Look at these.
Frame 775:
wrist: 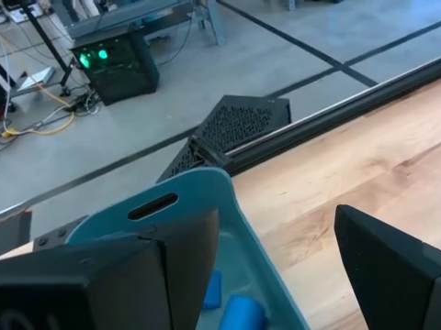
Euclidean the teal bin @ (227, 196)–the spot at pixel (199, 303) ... 0.19 m
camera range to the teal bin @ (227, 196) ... 0.27 m
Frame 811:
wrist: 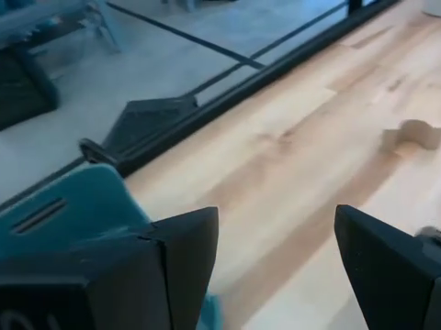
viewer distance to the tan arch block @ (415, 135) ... 0.30 m
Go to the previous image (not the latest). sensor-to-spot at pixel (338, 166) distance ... 0.33 m
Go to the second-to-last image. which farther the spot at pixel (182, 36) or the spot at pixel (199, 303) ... The spot at pixel (182, 36)
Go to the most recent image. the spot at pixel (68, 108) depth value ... 2.32 m
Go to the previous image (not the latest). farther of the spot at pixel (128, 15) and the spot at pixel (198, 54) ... The spot at pixel (198, 54)
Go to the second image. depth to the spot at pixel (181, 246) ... 0.07 m
